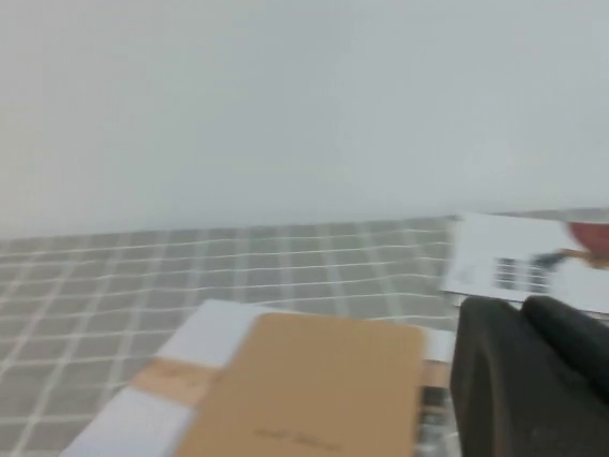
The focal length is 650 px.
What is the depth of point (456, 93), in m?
0.740
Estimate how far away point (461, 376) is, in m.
0.112
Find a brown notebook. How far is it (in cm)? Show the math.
Position in the image: (314, 386)
Opposite edges: (214, 385), (419, 385)
Size in the image = 419 - 214 = 205 px
Real size ≈ 14.7 cm
Depth = focal length × real size / size in the image = 650 × 14.7 / 205 = 46.6 cm
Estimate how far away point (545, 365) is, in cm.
8.9
